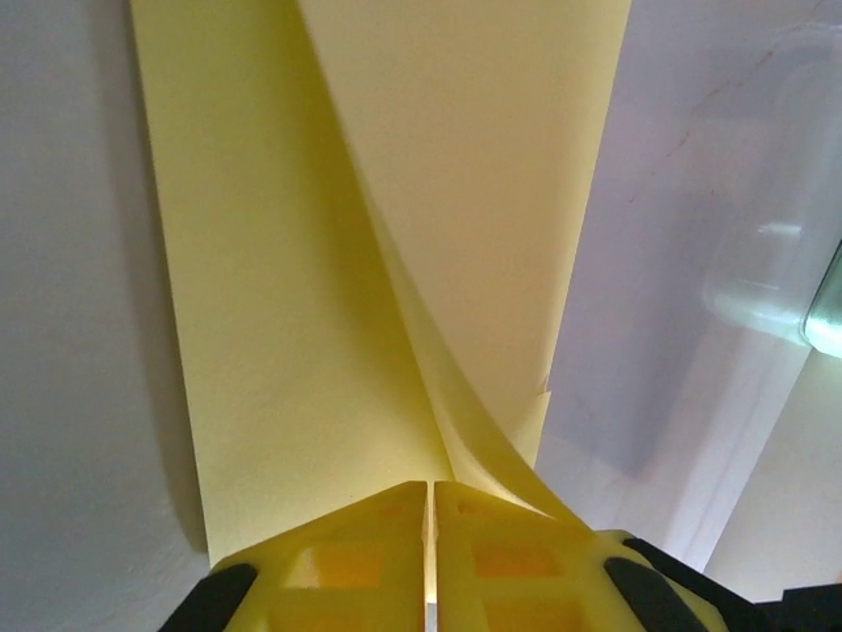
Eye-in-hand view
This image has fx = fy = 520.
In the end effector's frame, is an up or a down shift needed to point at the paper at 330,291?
up
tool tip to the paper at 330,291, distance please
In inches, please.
around 1.7 inches
